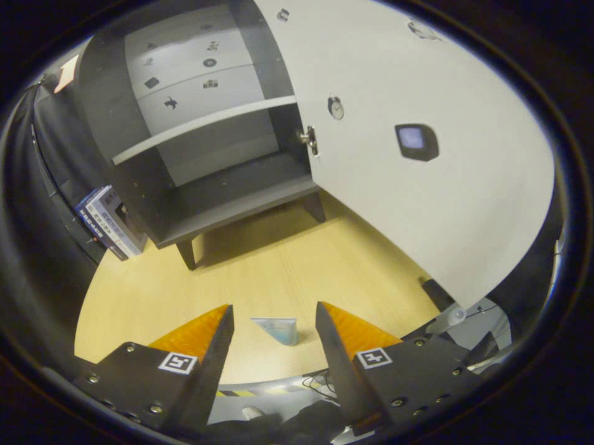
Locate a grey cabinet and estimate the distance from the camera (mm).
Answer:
[219, 185], 514 mm

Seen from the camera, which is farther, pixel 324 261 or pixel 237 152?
pixel 237 152

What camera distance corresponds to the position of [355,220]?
496mm

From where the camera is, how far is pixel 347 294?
0.34 m

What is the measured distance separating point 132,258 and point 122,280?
10.4cm

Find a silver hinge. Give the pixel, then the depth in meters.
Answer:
[308,139], 0.338 meters

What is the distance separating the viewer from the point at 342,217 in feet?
1.68

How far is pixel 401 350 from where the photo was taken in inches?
2.53

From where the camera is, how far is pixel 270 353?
26.1 centimetres

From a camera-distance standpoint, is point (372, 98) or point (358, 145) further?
point (358, 145)

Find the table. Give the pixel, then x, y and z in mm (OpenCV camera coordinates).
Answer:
[269, 272], at (-56, 118, 404)

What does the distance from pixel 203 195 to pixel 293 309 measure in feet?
1.25

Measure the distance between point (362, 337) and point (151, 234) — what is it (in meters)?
0.38

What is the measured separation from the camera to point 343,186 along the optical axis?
329 millimetres

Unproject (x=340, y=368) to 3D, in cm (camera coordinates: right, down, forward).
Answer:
(2.4, 8.0, 7.2)

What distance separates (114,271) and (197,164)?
1.678 feet

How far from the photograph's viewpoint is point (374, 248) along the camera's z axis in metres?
0.41

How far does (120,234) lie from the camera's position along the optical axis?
426 mm

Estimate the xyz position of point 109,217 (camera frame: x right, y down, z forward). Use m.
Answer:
(-0.503, -0.022, 0.374)

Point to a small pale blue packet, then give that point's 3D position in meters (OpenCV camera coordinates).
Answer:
(278, 330), at (-0.019, 0.149, 0.211)

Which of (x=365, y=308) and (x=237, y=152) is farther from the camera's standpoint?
(x=237, y=152)
